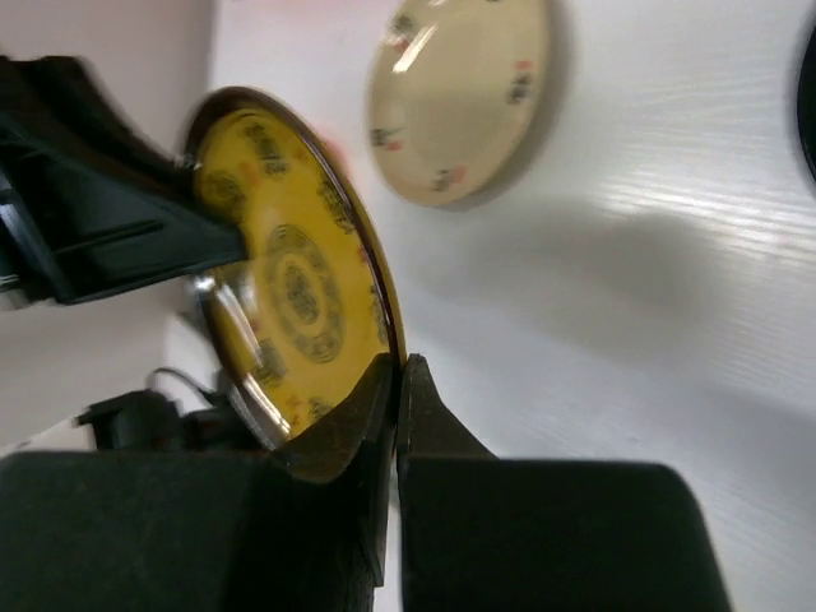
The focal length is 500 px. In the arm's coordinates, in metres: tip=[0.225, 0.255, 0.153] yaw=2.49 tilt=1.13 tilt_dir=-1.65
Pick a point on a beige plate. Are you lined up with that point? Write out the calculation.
Beige plate: pixel (460, 69)
Going straight down, the gripper lands at: (630, 341)
Error right in the picture ≈ -0.109 m
Error up in the picture ≈ 0.168 m
Picture right, in the arm's axes = (cos(yaw), sin(yaw)) = (cos(2.49), sin(2.49)) = (-0.795, 0.606)
Picture up, in the arm's axes = (-sin(yaw), cos(yaw)) = (-0.606, -0.795)
Move = error right · picture right + error up · picture up = -0.109 · (-0.795, 0.606) + 0.168 · (-0.606, -0.795) = (-0.015, -0.200) m
Target = tip + move = (0.225, 0.255) + (-0.015, -0.200) = (0.210, 0.055) m
Length of the move = √((-0.015)² + (-0.200)²) = 0.201 m
Lined up (within 0.02 m)? 0.201 ≥ 0.02, so no
